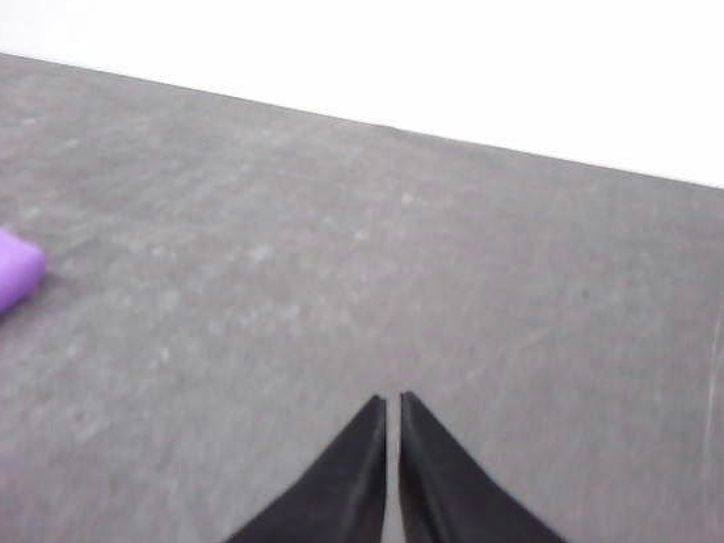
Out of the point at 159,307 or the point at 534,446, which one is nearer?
the point at 534,446

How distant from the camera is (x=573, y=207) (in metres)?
0.58

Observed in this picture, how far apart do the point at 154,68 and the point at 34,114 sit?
188 millimetres

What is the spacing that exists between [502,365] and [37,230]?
36.7 cm

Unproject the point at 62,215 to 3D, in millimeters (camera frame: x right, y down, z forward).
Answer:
(-242, -45, 495)

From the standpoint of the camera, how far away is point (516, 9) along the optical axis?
2.096ft

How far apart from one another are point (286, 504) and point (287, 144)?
61.1cm

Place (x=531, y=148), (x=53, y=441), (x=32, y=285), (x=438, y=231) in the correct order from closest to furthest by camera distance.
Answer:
(x=53, y=441), (x=32, y=285), (x=438, y=231), (x=531, y=148)

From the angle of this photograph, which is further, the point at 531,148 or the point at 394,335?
the point at 531,148

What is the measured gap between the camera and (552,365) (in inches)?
14.77

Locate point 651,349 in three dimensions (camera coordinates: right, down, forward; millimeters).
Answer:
(196, 53, 394)

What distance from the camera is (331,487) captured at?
0.09 m

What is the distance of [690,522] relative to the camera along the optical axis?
28.2cm

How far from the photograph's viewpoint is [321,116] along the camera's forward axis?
2.462 feet

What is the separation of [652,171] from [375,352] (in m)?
0.47

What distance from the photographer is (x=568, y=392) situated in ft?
1.16

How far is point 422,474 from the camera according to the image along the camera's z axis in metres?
0.09

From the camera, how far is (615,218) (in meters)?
0.56

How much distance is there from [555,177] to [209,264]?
0.39m

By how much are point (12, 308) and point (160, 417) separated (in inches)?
5.72

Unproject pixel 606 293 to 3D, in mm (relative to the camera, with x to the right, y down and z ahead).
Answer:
(189, 17, 450)

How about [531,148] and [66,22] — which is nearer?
[531,148]

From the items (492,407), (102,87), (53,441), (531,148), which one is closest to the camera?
(53,441)
